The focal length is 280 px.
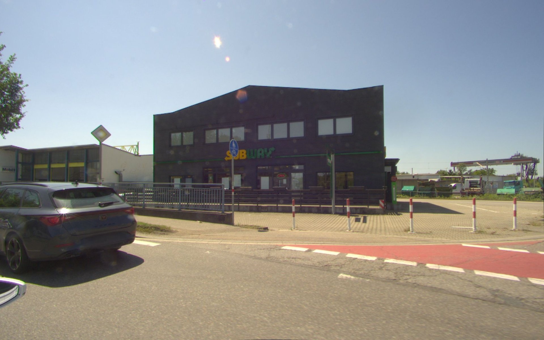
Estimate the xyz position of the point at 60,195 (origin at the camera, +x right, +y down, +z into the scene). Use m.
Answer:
(-3.50, 0.32, 4.59)

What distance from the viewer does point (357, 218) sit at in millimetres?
12936

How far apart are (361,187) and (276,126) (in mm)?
6983

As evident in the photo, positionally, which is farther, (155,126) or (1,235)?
(155,126)

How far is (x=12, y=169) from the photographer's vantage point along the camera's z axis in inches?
1381

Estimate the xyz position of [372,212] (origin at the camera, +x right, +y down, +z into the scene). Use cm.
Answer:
(514, 187, 1432)

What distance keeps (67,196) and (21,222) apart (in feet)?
2.39

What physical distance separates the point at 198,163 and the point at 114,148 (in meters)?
17.1

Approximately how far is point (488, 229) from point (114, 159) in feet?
115

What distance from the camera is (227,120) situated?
825 inches

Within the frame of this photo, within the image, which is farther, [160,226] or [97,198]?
[160,226]

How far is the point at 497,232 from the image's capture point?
888cm

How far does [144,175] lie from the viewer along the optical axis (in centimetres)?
3710

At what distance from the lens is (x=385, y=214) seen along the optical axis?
1408 centimetres

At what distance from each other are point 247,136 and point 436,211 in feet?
42.3

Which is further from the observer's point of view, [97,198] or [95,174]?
[95,174]

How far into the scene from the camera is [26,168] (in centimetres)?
3607

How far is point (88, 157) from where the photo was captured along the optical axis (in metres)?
32.4

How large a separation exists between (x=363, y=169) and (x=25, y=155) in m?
42.6

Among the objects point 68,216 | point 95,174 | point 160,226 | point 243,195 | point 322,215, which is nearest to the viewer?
point 68,216

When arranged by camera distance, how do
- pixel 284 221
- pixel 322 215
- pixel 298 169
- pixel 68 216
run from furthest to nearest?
1. pixel 298 169
2. pixel 322 215
3. pixel 284 221
4. pixel 68 216

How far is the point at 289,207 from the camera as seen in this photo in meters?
15.9

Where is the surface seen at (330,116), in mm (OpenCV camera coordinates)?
(3761, -3702, 18115)
